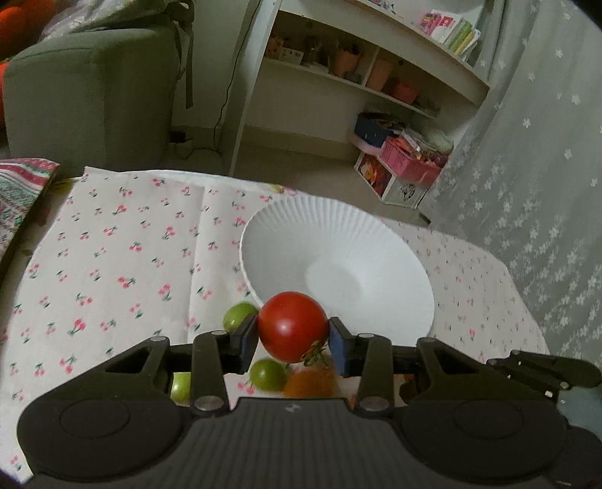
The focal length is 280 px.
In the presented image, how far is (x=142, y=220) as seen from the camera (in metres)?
0.286

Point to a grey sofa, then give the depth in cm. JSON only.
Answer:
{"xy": [94, 94], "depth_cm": 23.0}

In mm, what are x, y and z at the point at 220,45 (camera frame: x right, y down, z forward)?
(-278, -819, 828)

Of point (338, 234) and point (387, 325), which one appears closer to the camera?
point (387, 325)

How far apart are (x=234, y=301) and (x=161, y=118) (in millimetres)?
645

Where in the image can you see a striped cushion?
[19, 188]

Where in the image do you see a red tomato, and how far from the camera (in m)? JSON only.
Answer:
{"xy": [292, 325], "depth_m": 0.132}

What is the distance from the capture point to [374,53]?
865 millimetres

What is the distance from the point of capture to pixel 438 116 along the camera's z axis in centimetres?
112.2

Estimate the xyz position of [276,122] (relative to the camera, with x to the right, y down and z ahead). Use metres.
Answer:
(-0.075, -0.630, 1.196)

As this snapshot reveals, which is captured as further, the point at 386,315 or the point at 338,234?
the point at 338,234

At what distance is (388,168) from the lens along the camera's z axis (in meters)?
1.166

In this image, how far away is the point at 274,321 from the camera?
0.135 meters

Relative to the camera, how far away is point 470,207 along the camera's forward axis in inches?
36.69

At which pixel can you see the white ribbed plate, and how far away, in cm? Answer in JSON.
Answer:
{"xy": [376, 233], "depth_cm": 33.9}

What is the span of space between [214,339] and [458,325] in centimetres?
34.6

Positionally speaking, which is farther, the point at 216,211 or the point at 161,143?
the point at 161,143

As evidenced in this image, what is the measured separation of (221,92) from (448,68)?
0.891m

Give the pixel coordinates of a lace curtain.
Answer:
(546, 169)

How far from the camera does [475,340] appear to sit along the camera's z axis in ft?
1.023

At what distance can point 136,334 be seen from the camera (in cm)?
20.1

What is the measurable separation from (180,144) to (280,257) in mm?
976
